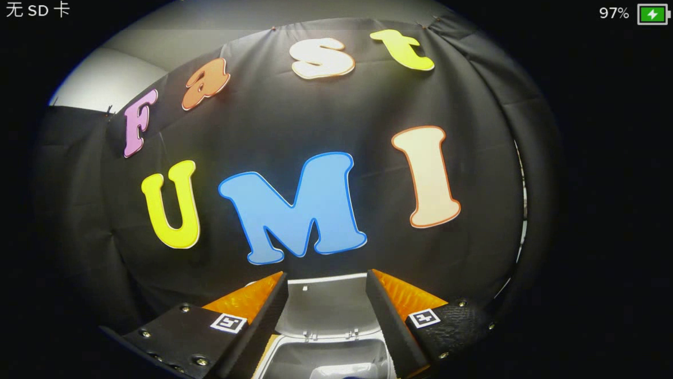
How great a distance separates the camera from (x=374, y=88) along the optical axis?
438mm

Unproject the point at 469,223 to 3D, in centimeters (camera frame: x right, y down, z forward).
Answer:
(41.4, 11.2, 45.3)

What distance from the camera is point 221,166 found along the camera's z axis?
0.404 meters

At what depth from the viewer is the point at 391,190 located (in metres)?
0.445

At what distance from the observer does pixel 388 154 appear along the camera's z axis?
44.2cm

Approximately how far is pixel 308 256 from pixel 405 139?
0.426 meters

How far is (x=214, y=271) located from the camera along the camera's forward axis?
42.1 centimetres

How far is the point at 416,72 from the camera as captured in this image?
0.449m

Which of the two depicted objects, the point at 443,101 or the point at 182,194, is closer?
the point at 182,194

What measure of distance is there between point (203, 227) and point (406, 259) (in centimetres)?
58.1

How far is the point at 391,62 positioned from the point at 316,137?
0.408 meters

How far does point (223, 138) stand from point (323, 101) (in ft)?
0.930

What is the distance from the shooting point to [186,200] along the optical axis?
393 millimetres

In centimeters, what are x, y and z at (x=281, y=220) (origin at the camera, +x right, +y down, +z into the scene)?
(-13.1, 8.3, 41.9)

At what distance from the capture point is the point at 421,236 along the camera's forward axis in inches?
17.89

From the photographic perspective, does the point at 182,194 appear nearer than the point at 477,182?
Yes

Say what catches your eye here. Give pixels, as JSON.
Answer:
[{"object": "upright lid", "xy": [325, 308]}]
